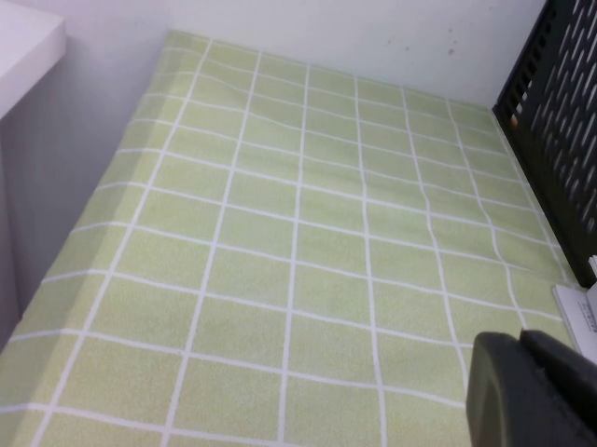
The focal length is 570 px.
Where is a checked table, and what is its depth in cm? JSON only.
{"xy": [280, 233], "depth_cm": 36.5}
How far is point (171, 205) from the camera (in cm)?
35.9
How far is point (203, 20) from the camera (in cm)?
55.5
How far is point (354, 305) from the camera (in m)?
0.332
